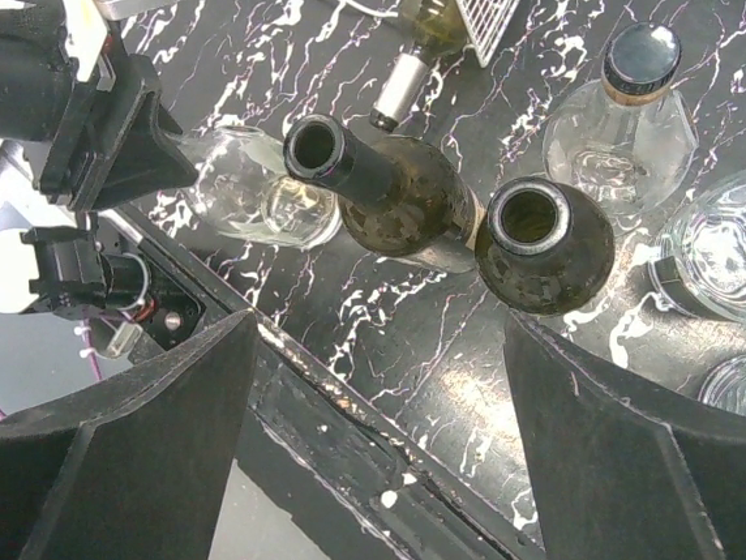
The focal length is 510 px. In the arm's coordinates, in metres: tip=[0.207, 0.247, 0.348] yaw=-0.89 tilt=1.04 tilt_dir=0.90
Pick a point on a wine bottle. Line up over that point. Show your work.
Wine bottle: pixel (431, 21)
Spot straight below the gripper: (509, 326)
Offset right in the picture ≈ -0.053 m
Offset up in the picture ≈ 0.264 m
Picture right, in the arm's axes = (cos(yaw), sin(yaw)) = (cos(-0.89), sin(-0.89)) = (0.629, -0.777)
Picture up, in the arm's axes = (-sin(yaw), cos(yaw)) = (0.777, 0.629)
Move = offset right · picture right + offset up · picture up = -0.053 · (0.629, -0.777) + 0.264 · (0.777, 0.629) = (0.172, 0.207) m
Target = tip + move = (0.207, 0.247) + (0.172, 0.207) = (0.379, 0.454) m
Length of the move = √(0.172² + 0.207²) = 0.269 m
Already lined up (within 0.02 m)? 0.269 ≥ 0.02, so no
